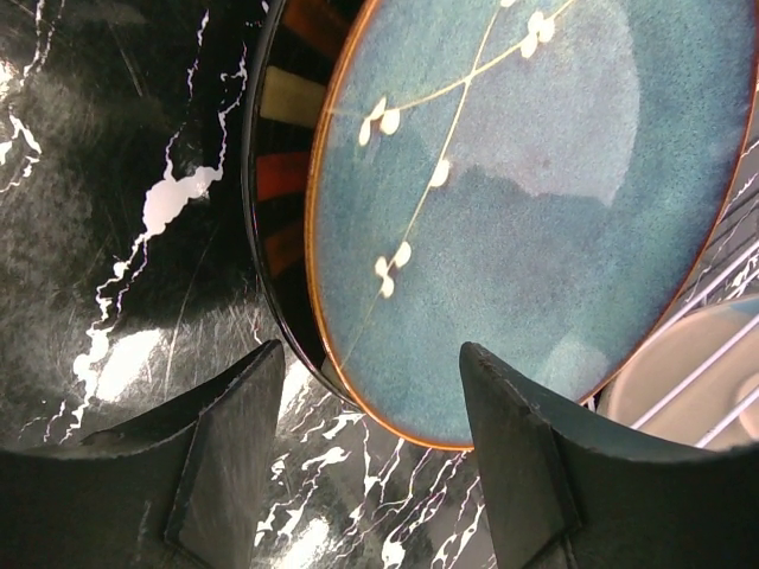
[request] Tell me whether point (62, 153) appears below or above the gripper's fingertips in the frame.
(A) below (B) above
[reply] (B)
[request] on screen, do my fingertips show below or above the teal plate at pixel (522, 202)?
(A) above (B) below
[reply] (B)
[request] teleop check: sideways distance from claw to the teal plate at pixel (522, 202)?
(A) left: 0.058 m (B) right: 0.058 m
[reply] (B)
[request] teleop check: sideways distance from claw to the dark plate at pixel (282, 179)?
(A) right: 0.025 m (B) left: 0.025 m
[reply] (B)
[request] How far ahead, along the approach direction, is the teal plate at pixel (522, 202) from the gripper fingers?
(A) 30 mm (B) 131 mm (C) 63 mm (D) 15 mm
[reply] (C)
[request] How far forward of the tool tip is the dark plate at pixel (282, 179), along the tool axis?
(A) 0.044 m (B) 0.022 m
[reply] (B)
